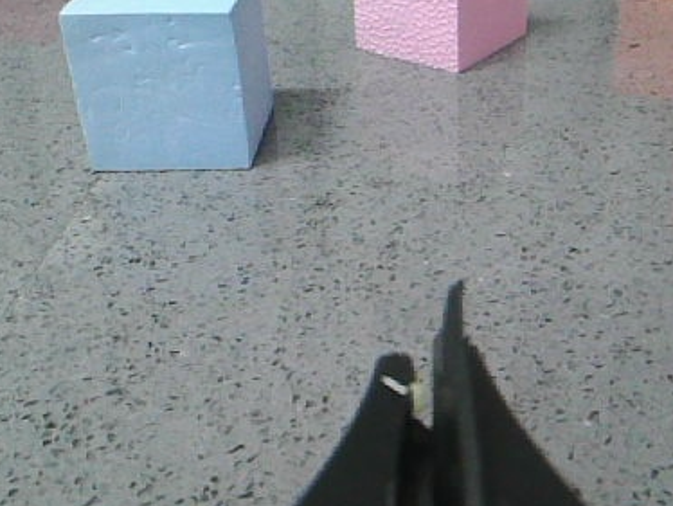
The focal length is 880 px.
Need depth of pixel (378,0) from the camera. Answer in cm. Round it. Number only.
41
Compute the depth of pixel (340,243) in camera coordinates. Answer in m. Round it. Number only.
0.29
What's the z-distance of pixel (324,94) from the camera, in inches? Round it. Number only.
15
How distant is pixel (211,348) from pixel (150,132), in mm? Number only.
112
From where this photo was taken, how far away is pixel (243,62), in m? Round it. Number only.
0.32
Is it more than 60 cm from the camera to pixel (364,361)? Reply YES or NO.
NO
